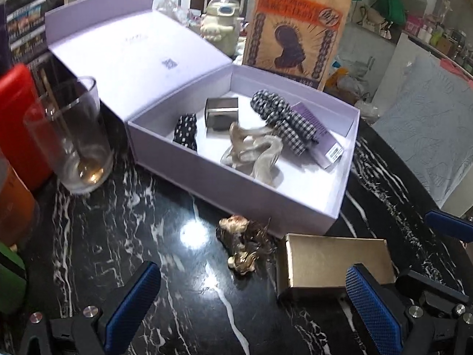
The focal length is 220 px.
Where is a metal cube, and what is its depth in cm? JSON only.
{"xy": [221, 116], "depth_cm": 26.6}
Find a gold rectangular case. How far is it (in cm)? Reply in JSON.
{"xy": [332, 269], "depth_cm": 15.5}
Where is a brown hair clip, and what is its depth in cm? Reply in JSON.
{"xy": [241, 244], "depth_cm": 16.7}
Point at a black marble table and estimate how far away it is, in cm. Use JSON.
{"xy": [194, 353], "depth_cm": 13.7}
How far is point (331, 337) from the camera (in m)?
0.156
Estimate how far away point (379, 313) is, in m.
0.070
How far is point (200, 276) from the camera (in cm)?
17.7
